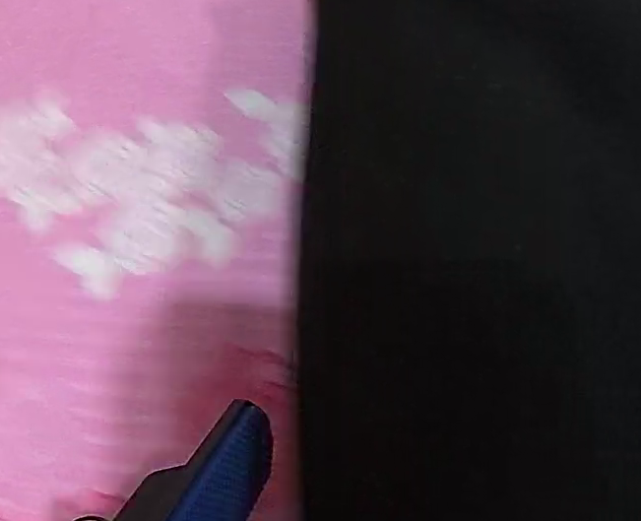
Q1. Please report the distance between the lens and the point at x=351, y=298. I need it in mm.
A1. around 130 mm

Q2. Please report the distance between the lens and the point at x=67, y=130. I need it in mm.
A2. around 193 mm

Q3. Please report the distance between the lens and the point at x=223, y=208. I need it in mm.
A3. around 174 mm

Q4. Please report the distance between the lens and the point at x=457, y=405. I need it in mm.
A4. around 115 mm

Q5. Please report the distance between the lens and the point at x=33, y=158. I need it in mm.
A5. around 188 mm

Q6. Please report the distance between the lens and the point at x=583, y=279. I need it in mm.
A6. around 120 mm

